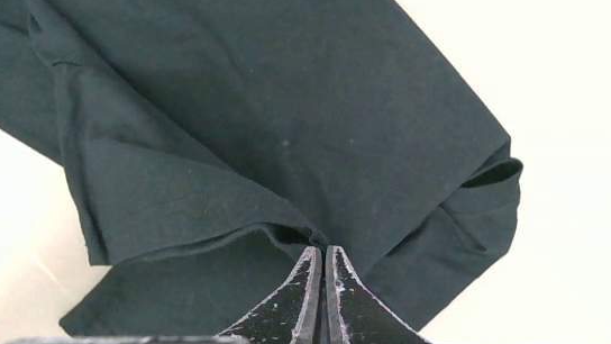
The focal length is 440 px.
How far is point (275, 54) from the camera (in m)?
0.34
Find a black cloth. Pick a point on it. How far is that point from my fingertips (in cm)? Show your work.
Where the fingertips would meet: at (324, 255), depth ≈ 14.9 cm
Black cloth: at (239, 105), depth ≈ 33.7 cm
Ahead = object depth − fingertip depth = 33.7 − 14.9 = 18.8 cm
Right of the fingertips ≈ -7.0 cm
Down from the fingertips ≈ -9.0 cm
Distance = √(ahead² + right² + down²) = √(18.8² + (-7.0)² + (-9.0)²) = 22.0 cm
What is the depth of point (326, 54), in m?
0.35
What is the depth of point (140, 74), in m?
0.32
